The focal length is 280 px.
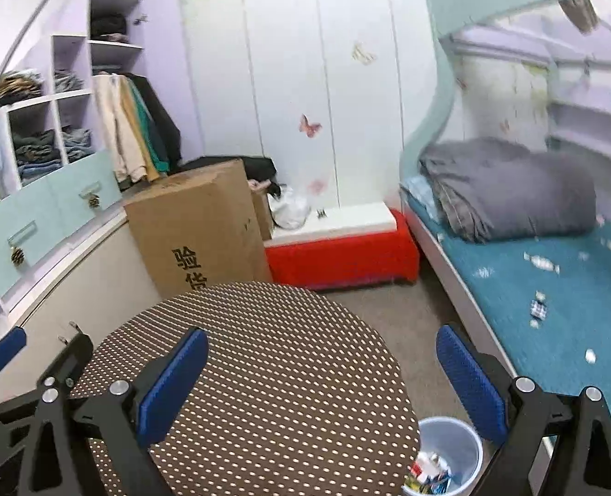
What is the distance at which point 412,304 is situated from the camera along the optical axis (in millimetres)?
1370

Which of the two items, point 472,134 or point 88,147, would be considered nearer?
point 88,147

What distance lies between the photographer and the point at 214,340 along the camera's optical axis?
1.399ft

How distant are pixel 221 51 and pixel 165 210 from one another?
0.987 m

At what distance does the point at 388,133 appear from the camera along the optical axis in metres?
1.442

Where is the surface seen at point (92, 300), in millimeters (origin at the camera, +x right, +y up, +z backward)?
(-729, -178, -756)

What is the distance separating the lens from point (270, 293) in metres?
0.514

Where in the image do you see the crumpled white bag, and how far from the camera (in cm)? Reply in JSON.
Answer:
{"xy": [291, 212], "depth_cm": 145.7}

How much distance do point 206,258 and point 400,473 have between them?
3.202 ft

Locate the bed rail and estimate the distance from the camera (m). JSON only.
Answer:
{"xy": [450, 285], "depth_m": 0.979}

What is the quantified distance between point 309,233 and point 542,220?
1.111m

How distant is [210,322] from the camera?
1.529ft

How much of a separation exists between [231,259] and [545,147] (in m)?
2.054

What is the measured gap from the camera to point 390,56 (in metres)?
1.222

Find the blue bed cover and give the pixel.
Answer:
[574,322]

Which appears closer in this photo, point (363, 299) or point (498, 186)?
point (498, 186)

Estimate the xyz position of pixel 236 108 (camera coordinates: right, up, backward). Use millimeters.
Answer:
(-390, 765, -1405)

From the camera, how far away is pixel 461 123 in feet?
4.445

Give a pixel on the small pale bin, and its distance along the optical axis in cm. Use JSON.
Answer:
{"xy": [448, 458], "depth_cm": 62.3}

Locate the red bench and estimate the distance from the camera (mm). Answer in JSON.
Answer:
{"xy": [344, 253], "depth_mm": 1403}

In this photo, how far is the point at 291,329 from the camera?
424mm

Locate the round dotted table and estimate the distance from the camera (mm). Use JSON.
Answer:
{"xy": [252, 377], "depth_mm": 352}

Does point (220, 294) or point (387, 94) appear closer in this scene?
point (220, 294)
